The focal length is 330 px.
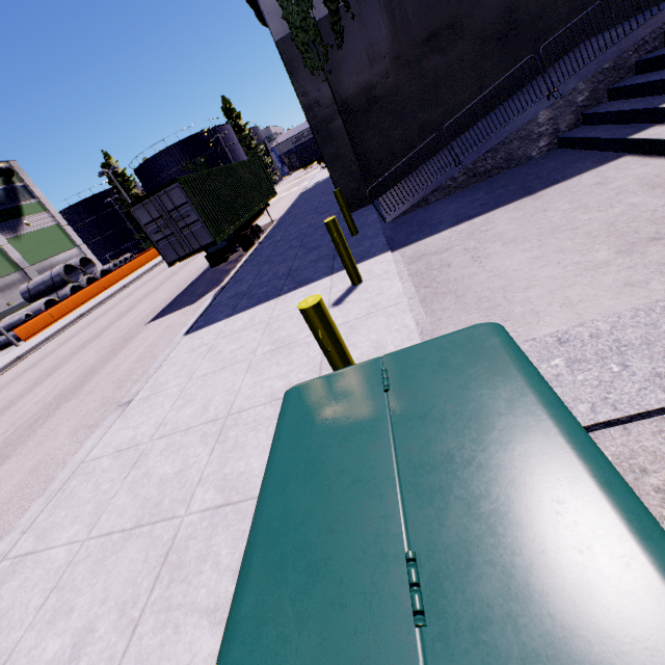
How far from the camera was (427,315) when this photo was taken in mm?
4113

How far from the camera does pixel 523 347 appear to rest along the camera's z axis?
9.87 feet

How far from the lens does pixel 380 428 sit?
1.45 m

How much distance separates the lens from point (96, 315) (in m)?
20.6

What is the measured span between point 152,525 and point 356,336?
2947 mm

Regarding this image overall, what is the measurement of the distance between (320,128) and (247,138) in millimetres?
66533

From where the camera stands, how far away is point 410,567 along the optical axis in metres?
0.95

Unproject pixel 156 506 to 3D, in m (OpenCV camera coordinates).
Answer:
(-1.75, 1.73, 3.31)

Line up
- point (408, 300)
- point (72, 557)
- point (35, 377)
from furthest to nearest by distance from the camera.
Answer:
1. point (35, 377)
2. point (408, 300)
3. point (72, 557)

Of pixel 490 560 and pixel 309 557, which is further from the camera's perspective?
pixel 309 557

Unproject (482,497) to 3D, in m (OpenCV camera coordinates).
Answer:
(0.47, 0.51, 1.03)

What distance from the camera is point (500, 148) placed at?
745 centimetres

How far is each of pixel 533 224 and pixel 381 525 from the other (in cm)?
519

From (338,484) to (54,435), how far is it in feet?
26.7

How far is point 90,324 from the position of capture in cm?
1817

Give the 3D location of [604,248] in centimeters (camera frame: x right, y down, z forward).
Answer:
(301, -93, 369)

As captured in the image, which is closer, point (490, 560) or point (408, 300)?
point (490, 560)

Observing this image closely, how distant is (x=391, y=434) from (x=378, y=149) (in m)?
11.2

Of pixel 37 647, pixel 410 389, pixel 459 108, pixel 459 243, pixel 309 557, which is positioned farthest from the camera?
pixel 459 108

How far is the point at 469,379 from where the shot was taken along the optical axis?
1.46 m

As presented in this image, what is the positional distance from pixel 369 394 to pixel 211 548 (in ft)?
6.71

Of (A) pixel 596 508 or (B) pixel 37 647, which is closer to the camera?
(A) pixel 596 508

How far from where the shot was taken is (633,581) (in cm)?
76
